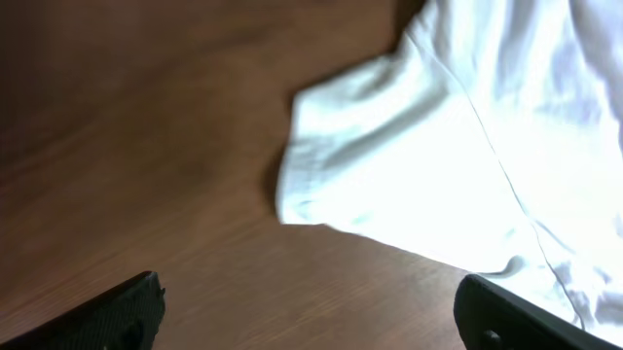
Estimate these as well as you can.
Operator: Which direction and how far sideways to align the fingertips with the white garment @ (453, 160)? [cm] Count right as positive.
Robot: 9.7
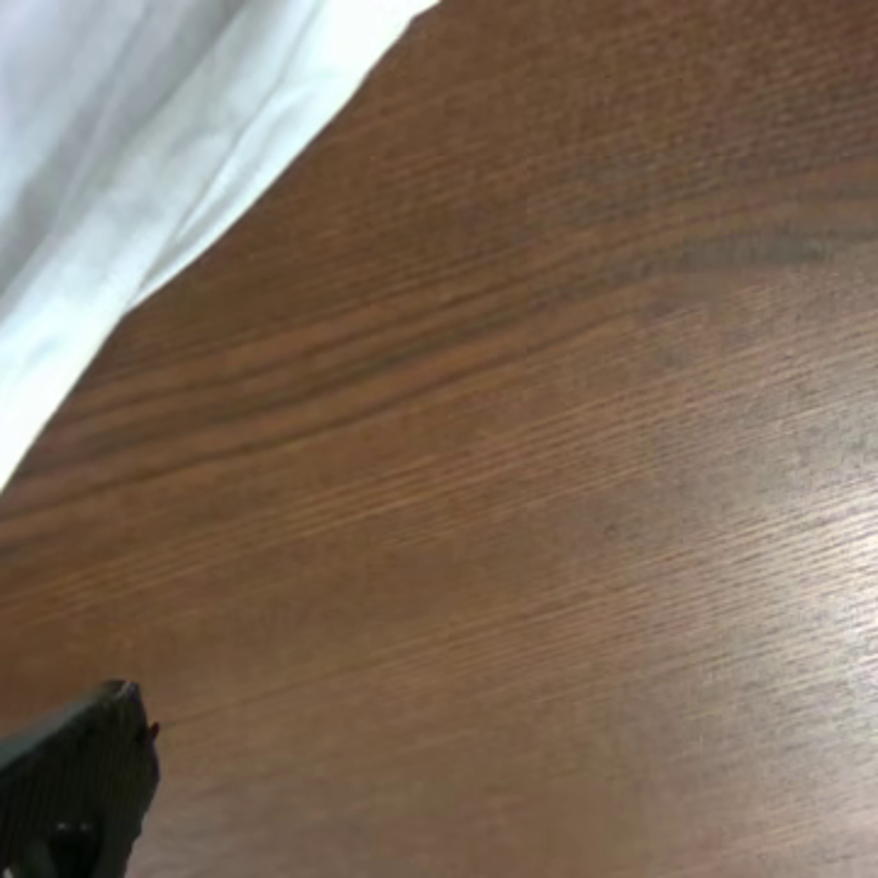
Operator: Which direction and how far sideways to align the fingertips with the white garment @ (15, 147)? [cm] Count right as positive.
Robot: -12.6
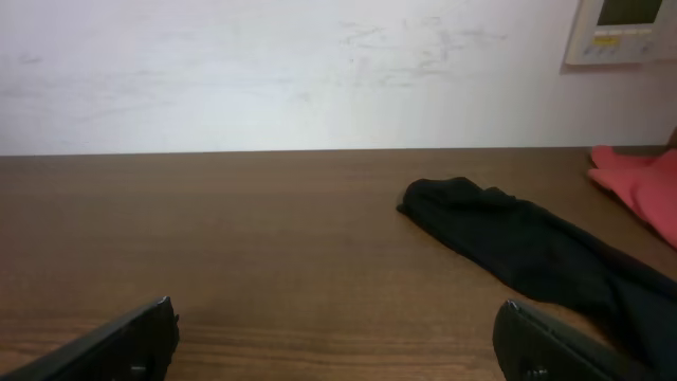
Operator: Which direction and how far sideways to align the fingertips with the black garment @ (544, 255)? [cm] Positive means right.
Robot: 20.5
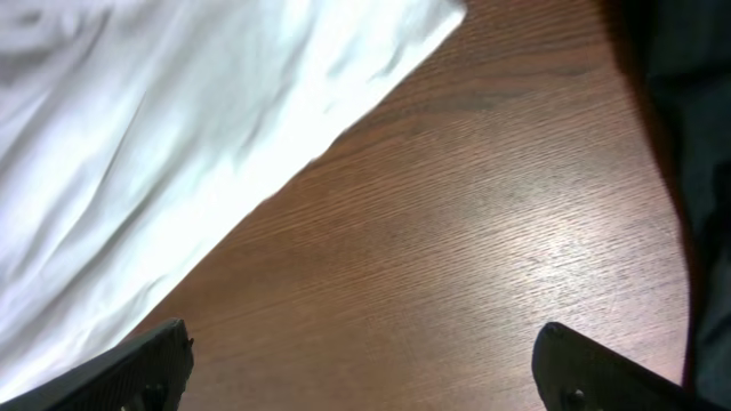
Operator: Which direction and how far sideways to align the fingertips with the cloth @ (679, 27)? [cm] Positive means right.
Robot: 15.5
